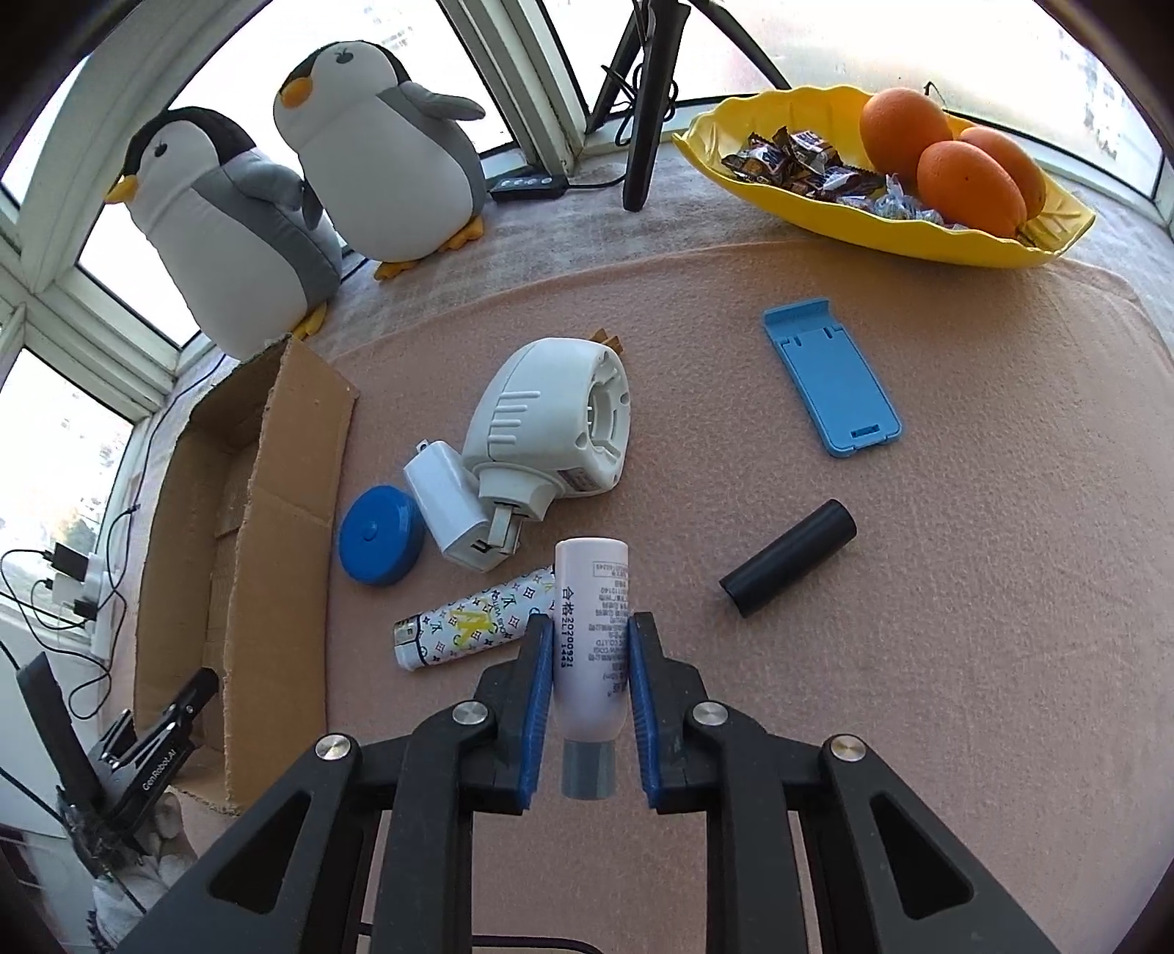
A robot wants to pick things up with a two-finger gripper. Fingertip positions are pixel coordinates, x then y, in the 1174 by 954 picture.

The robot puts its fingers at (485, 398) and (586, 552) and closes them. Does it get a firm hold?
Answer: Yes

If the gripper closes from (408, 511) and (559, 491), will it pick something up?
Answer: No

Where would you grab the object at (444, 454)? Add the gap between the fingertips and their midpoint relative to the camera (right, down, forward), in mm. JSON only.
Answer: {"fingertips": [[463, 426], [525, 574]], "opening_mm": 77, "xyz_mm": [-39, -7, 176]}

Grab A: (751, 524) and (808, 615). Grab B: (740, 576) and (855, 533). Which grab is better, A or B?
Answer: A

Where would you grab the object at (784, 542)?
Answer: [[757, 521], [819, 606]]

